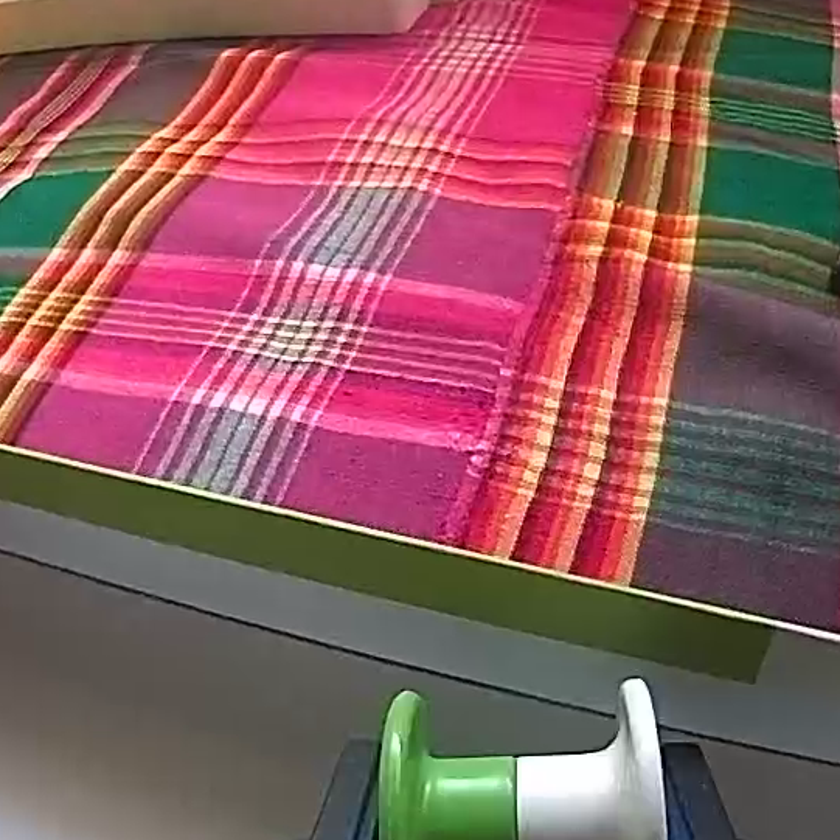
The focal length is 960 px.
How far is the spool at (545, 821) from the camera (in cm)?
10.0
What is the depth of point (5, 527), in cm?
15.4
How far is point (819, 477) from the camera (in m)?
0.169
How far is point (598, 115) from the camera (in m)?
0.244
